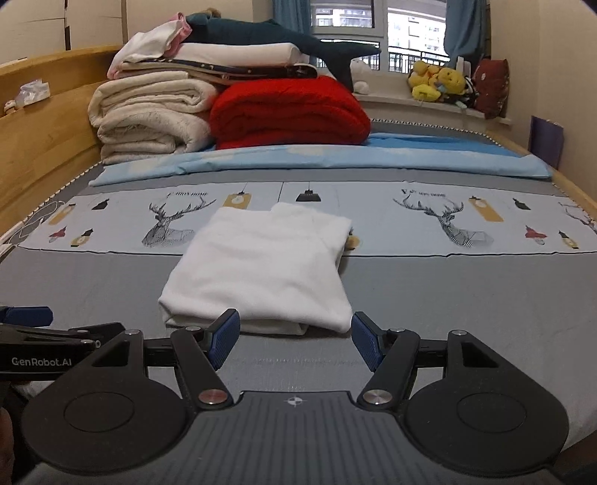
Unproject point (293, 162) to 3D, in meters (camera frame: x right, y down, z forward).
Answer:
(-0.006, -0.261, 0.800)

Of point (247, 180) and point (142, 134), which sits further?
point (142, 134)

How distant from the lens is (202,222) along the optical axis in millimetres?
567

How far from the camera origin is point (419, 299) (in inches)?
14.39

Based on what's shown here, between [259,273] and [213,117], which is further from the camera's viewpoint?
[213,117]

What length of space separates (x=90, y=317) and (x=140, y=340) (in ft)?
1.301

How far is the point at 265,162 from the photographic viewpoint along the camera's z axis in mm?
806

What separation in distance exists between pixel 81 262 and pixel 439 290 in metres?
0.680

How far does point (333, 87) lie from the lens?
34.77 inches

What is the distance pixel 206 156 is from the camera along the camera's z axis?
33.95 inches

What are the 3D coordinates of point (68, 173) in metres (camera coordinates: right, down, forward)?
(-0.969, -0.328, 0.867)

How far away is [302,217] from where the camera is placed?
1.506ft

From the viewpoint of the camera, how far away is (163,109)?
875 mm

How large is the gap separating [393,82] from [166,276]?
2.118 meters

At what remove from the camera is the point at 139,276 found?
43.2 centimetres

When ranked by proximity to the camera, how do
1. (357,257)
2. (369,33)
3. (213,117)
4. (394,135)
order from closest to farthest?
(357,257), (213,117), (394,135), (369,33)

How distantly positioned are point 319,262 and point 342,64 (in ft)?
3.112

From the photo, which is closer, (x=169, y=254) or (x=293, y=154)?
(x=169, y=254)

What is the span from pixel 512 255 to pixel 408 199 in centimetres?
28.0

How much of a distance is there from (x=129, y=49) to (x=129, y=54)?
3.74 inches

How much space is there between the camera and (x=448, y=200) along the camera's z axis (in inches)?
24.01

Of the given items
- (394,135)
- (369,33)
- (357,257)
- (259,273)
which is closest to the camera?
(259,273)

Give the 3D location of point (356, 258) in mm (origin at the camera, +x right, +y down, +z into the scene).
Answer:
(99, 13, 450)
